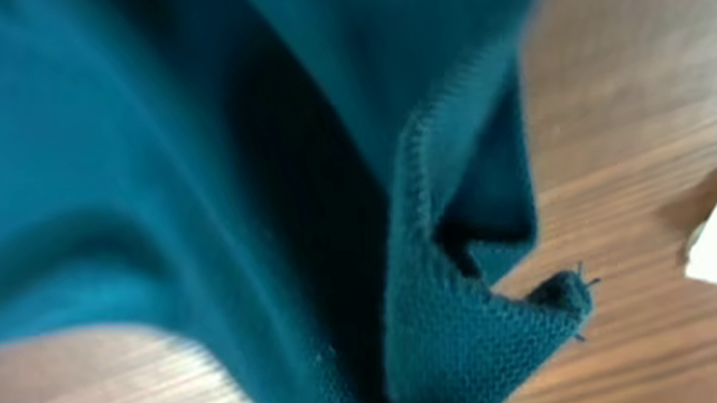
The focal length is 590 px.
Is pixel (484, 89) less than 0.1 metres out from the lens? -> No
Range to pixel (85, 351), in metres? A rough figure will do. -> ~0.32 metres
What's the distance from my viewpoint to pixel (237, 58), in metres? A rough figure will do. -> ~0.23 metres
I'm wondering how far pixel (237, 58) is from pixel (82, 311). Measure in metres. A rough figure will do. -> ~0.16 metres
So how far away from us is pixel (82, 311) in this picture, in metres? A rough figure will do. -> ~0.30 metres
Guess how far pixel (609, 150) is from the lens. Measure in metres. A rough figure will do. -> ~0.22 metres
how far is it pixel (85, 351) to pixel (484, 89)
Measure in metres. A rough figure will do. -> ~0.24 metres
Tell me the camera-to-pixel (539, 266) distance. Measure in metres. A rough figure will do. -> ~0.26 metres
